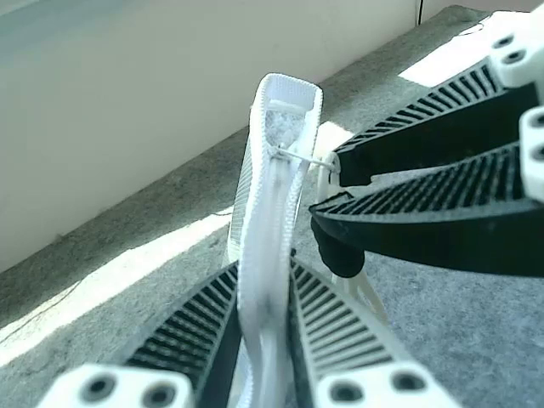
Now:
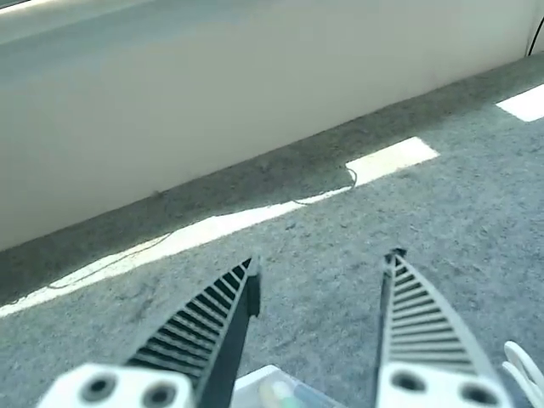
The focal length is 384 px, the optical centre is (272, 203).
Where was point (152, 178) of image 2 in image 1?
[49, 221]
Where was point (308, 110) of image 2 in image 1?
[213, 113]
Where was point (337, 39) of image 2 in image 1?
[227, 33]
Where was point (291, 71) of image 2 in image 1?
[184, 75]
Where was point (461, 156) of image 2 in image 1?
hidden
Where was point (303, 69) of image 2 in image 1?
[198, 70]
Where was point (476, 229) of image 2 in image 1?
hidden
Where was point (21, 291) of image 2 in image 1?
out of view
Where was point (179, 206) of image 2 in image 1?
[87, 247]
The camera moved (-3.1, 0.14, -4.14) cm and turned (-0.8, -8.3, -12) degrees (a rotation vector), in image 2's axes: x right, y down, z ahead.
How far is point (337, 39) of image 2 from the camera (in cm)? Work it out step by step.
Match in image 1: (227, 33)
Lens distortion: small
Corrected for the turn = (227, 33) rotated by (0.8, 8.3, 12) degrees = (319, 27)
Parallax in x = 319 - 337 = -18 px
Pixels from centre = 319 - 272 = 47 px
Depth = (focal length * move right - pixels from centre * move ahead) / parallax = (384 * (-3.1) - 47 * (-4.14)) / (-18) = (-1190.4 - (-194.58)) / (-18) = -995.82 / (-18) = 55.3 cm
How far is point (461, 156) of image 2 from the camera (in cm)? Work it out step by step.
Match in image 1: hidden, so can't triangulate
Depth by eye ~ 49.9 cm
